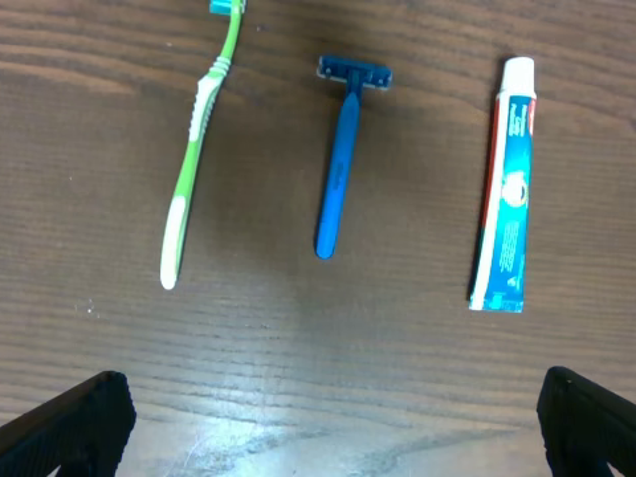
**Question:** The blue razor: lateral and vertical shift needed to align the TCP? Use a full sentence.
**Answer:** The planar move that aligns the end effector with the blue razor is 1.7 centimeters right and 5.0 centimeters up.

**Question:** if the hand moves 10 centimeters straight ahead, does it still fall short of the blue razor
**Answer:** Yes.

